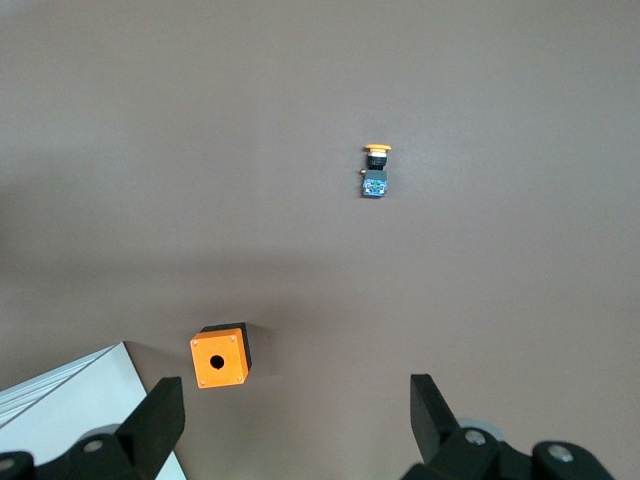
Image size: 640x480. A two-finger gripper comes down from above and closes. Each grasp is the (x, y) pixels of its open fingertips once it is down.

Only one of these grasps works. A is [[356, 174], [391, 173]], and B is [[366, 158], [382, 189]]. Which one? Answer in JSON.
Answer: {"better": "A", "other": "finger_hits_object"}

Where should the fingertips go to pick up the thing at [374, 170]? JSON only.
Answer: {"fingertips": [[357, 170], [392, 173]]}

